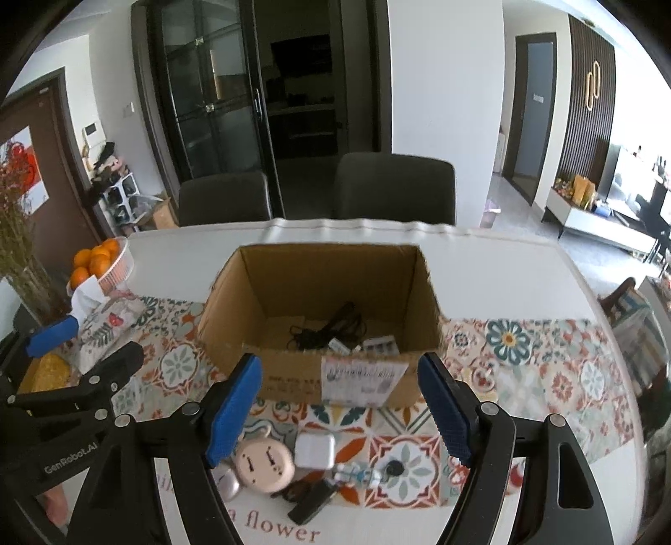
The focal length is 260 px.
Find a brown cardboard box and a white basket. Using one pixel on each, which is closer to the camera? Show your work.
Brown cardboard box: pixel (269, 288), depth ≈ 36.7 cm
White basket: pixel (120, 271), depth ≈ 51.0 cm
Comparison: 36.7 < 51.0
Closer: brown cardboard box
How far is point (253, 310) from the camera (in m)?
0.370
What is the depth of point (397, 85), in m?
0.951
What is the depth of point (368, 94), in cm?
115.0
